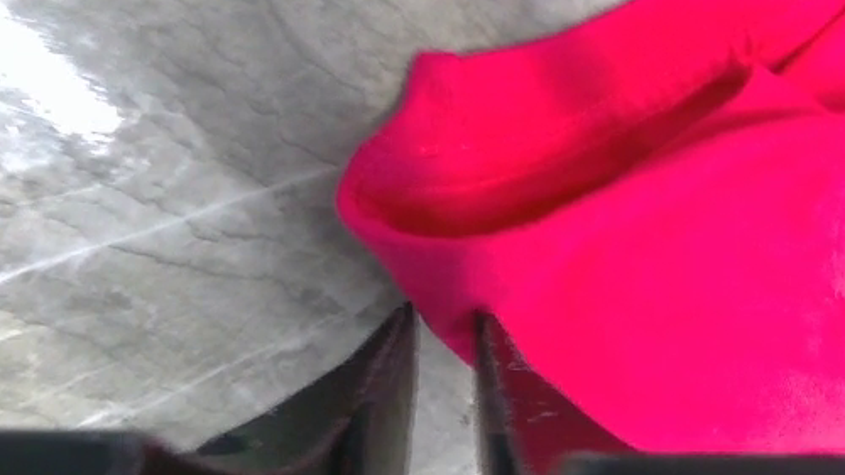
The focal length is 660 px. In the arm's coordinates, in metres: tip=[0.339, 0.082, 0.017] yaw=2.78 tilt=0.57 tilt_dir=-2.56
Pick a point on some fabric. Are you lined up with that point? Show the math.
Fabric: pixel (722, 198)
Spot straight below the gripper: (443, 323)
Error right in the image: about 0.066 m
Error up in the image: about 0.025 m
Image right, in the arm's axes = (cos(yaw), sin(yaw)) = (cos(2.78), sin(2.78)) = (-0.935, 0.354)
Image up, in the arm's axes = (-sin(yaw), cos(yaw)) = (-0.354, -0.935)
Move = error right * image right + error up * image up = 0.066 * (-0.935, 0.354) + 0.025 * (-0.354, -0.935) = (-0.071, 0.000) m
Goal = tip + move = (0.339, 0.082) + (-0.071, 0.000) = (0.268, 0.082) m
Distance to move = sqrt((-0.071)^2 + 0.000^2) = 0.071 m
Lined up (within 0.02 m)? 0.071 >= 0.02, so no
